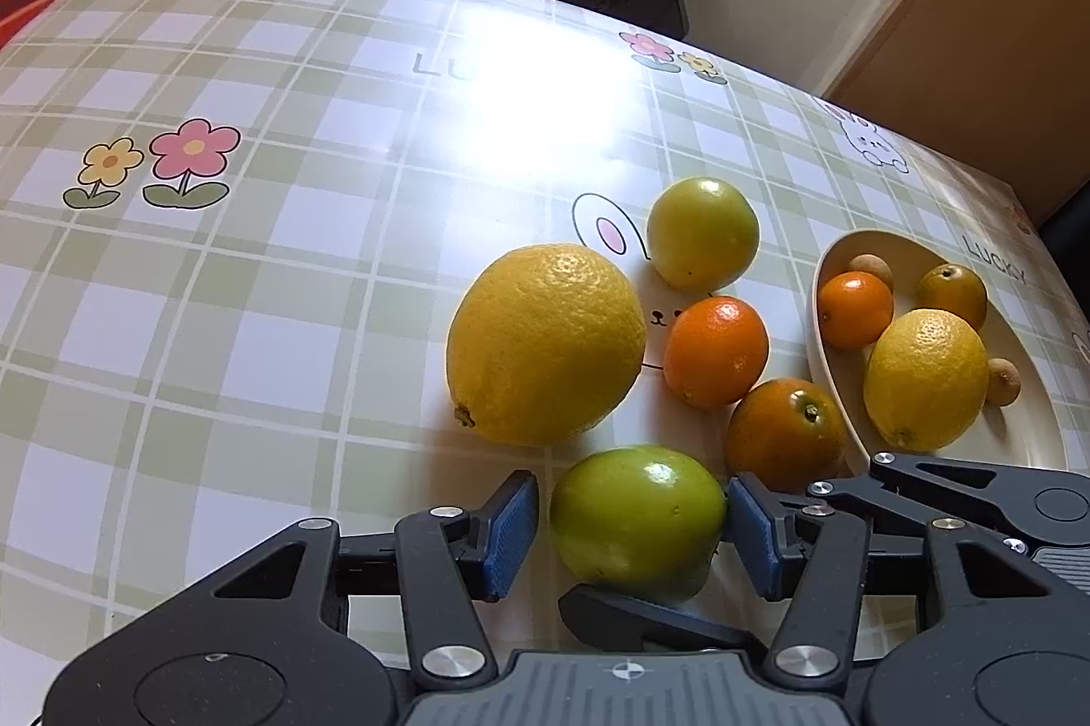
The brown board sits 44.5 cm from the camera.
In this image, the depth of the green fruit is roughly 13.3 cm.
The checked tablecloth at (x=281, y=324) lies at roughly 17.0 cm from the camera.
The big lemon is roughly 5.4 cm across.
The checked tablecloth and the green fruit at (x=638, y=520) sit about 12.9 cm from each other.
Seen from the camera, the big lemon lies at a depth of 14.9 cm.
